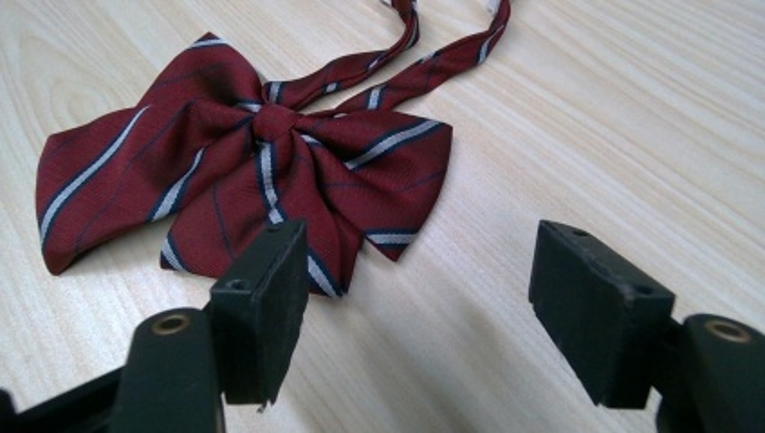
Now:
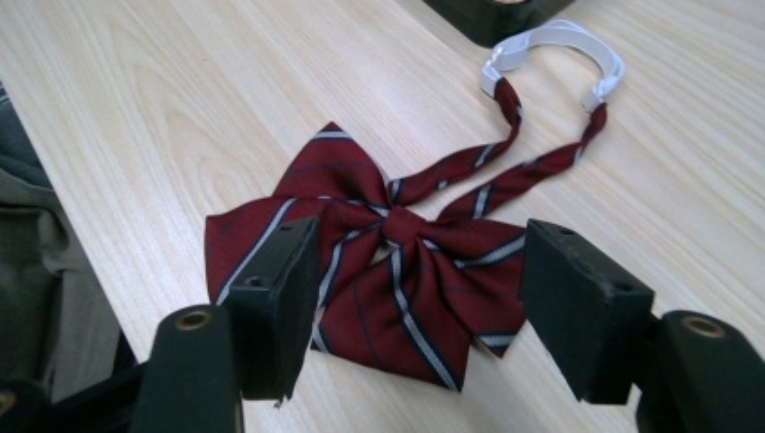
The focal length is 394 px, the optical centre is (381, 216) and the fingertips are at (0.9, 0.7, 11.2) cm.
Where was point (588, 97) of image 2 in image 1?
[492, 0]
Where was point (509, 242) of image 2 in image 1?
[402, 130]
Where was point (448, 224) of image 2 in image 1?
[330, 116]
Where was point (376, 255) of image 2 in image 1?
[244, 154]
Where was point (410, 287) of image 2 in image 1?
[284, 184]
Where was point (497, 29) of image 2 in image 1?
out of view
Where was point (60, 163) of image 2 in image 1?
out of view
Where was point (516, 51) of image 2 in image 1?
out of view
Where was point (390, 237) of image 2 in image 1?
[262, 134]
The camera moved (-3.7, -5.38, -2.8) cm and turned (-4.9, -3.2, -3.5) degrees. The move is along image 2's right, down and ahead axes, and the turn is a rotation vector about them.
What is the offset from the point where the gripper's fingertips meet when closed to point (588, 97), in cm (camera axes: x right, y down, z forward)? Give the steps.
Same point in image 1: (492, 0)
Lens distortion: small
Corrected for the turn = (492, 0) rotated by (4.9, 3.2, 3.5) degrees = (538, -42)
Shift in y = -42 - 97 = -139 px
Pixels from centre = -42 - 216 = -258 px
Depth = (focal length * move down - pixels from centre * move ahead) / shift = (394 * (-5.38) - (-258) * (-2.8)) / (-139) = (-2119.72 - 722.4) / (-139) = -2842.12 / (-139) = 20.4 cm
Right of the camera = (x - centre x) * depth / focal length = (588 - 381) * 20.4 / 394 = 10.7 cm
Down from the camera = (y - centre y) * depth / focal length = (97 - 216) * 20.4 / 394 = -6.2 cm
From the fingertips = (right, down, depth) - fingertips = (10.7, -6.2, 20.4) - (0.9, 0.7, 11.2) = (9.8, -6.9, 9.2) cm
Between the fingers? no
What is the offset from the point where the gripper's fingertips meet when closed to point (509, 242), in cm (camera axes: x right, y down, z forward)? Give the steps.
Same point in image 1: (402, 130)
Lens distortion: small
Corrected for the turn = (402, 130) rotated by (4.9, 3.2, 3.5) degrees = (431, 96)
Shift in y = 96 - 242 = -146 px
Pixels from centre = 96 - 216 = -120 px
Depth = (focal length * move down - pixels from centre * move ahead) / shift = (394 * (-5.38) - (-120) * (-2.8)) / (-146) = (-2119.72 - 336) / (-146) = -2455.72 / (-146) = 16.8 cm
Right of the camera = (x - centre x) * depth / focal length = (509 - 381) * 16.8 / 394 = 5.5 cm
Down from the camera = (y - centre y) * depth / focal length = (242 - 216) * 16.8 / 394 = 1.1 cm
From the fingertips = (right, down, depth) - fingertips = (5.5, 1.1, 16.8) - (0.9, 0.7, 11.2) = (4.6, 0.4, 5.6) cm
Between the fingers? no
